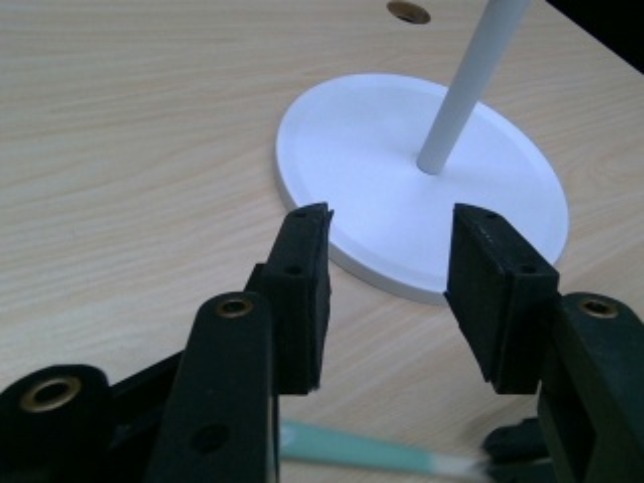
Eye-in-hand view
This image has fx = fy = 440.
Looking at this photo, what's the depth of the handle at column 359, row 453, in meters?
0.189
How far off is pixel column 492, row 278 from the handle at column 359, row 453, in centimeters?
13.8
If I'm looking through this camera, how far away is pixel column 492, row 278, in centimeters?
8.3
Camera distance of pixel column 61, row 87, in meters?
0.297
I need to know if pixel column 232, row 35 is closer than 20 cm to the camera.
No.
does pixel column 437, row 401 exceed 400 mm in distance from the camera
No.
